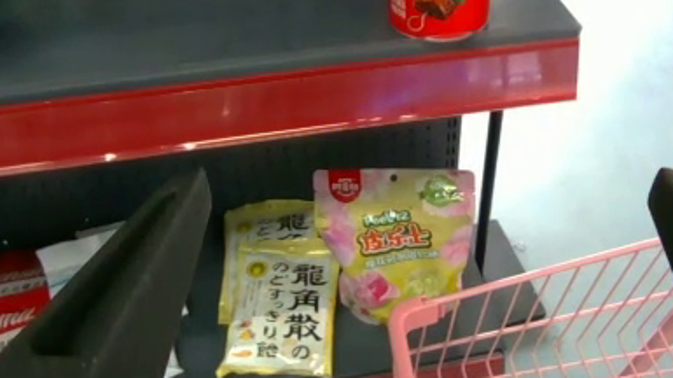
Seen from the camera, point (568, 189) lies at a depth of 1596 millimeters.
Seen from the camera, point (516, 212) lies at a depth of 1563 millimeters.
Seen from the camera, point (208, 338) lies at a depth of 706 millimeters.
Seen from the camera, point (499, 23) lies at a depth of 369 millimeters.
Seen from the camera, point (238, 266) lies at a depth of 749 millimeters.
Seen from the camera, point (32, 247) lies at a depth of 856 millimeters.
